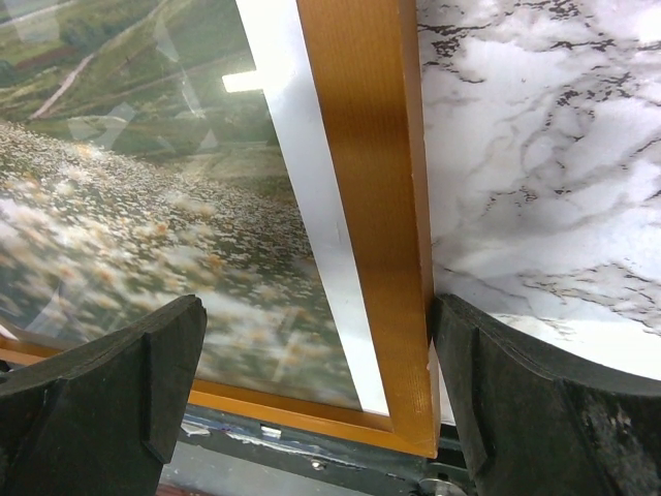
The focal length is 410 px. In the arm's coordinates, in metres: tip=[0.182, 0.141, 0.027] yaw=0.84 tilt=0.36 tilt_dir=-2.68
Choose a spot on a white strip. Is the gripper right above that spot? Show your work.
White strip: at (272, 23)
Where the gripper would land: (326, 284)
Offset right in the picture ≈ -0.011 m
Offset up in the picture ≈ 0.090 m
Picture right, in the arm's axes = (cos(yaw), sin(yaw)) = (cos(0.84), sin(0.84)) = (0.667, 0.745)
Picture up, in the arm's axes = (-sin(yaw), cos(yaw)) = (-0.745, 0.667)
Move = offset right × picture right + offset up × picture up = -0.011 × (0.667, 0.745) + 0.090 × (-0.745, 0.667) = (-0.074, 0.052) m
New position = tip + move = (0.182, 0.141) + (-0.074, 0.052) = (0.108, 0.193) m
Distance to move = √((-0.074)² + 0.052²) = 0.090 m
Lined up (within 0.02 m)? 0.090 ≥ 0.02, so no
